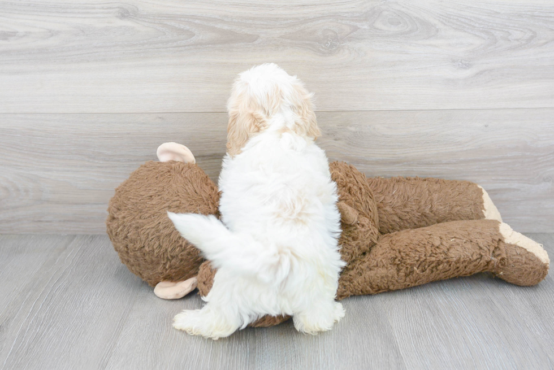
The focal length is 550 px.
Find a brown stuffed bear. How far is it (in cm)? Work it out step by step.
Pixel: (367, 238)
Endpoints: (106, 221), (547, 255)
Apparent span = sqrt((547 - 106)**2 + (255 - 221)**2) = 442 px
Physical span ~ 60.1 cm
Distance = focal length * physical span / apparent span = 550 * 60.1 / 442 = 74.8 cm
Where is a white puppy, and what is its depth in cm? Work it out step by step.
Pixel: (270, 215)
Endpoints: (263, 314), (277, 66)
Apparent span = sqrt((277 - 263)**2 + (314 - 66)**2) = 248 px
Physical span ~ 29.9 cm
Distance = focal length * physical span / apparent span = 550 * 29.9 / 248 = 66.3 cm
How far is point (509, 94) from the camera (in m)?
0.832
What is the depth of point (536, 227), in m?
0.918
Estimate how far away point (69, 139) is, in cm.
86.5
